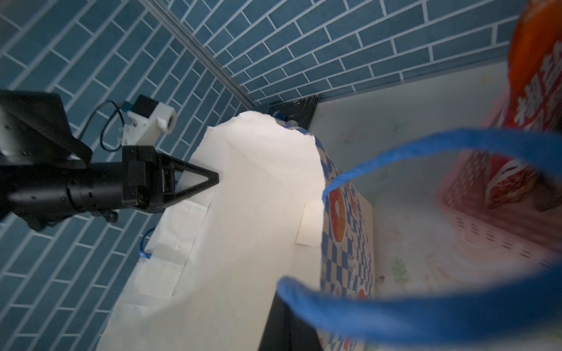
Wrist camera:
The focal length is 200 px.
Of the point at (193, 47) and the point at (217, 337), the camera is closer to the point at (217, 337).
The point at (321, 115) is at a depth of 23.4 inches.
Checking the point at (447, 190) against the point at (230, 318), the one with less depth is the point at (447, 190).
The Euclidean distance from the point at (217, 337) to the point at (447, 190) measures 14.5 inches.
